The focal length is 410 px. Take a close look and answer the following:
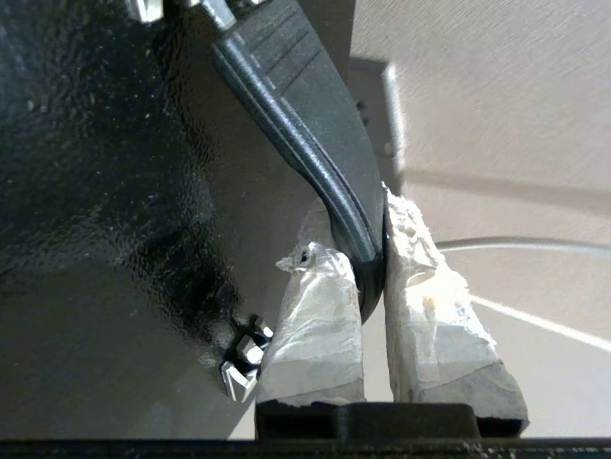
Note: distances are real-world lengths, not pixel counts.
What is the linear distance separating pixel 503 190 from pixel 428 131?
9.3 centimetres

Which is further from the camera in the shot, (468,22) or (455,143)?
(455,143)

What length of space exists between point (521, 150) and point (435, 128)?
0.065 m

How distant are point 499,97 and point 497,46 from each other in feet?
0.132

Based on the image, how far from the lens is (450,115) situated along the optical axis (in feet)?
0.951

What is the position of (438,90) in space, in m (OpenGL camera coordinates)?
(0.090, 0.094, -0.273)

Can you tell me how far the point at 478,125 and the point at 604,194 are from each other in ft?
0.381

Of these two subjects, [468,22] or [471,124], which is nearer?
[468,22]

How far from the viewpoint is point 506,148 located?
0.300 metres

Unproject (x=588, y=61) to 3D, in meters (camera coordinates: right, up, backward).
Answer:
(0.155, 0.092, -0.215)

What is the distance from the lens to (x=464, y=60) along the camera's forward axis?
0.244 meters

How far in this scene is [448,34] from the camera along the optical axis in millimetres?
231

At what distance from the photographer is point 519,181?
327 mm

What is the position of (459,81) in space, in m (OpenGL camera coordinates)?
(0.100, 0.095, -0.260)

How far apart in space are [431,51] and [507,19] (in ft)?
0.153

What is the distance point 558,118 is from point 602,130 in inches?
1.11

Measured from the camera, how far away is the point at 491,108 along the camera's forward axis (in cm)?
27.0

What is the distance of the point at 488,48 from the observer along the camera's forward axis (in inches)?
9.04

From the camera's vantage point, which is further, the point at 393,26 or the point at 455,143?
the point at 455,143

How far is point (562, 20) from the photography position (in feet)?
0.656

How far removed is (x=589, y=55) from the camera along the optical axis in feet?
0.693
